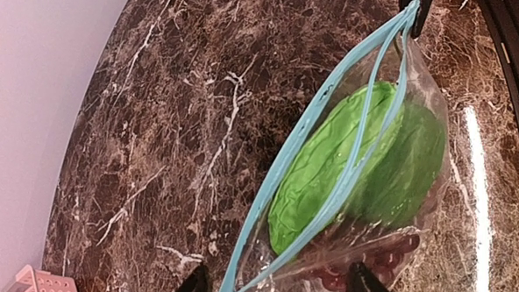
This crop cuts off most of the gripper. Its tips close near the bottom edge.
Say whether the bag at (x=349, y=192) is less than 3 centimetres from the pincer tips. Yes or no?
No
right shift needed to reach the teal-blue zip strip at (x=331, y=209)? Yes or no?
Yes
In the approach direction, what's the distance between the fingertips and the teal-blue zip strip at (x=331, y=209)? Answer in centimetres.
In the gripper's forward direction, the gap from the tips to the teal-blue zip strip at (x=331, y=209) measures 3.7 centimetres.
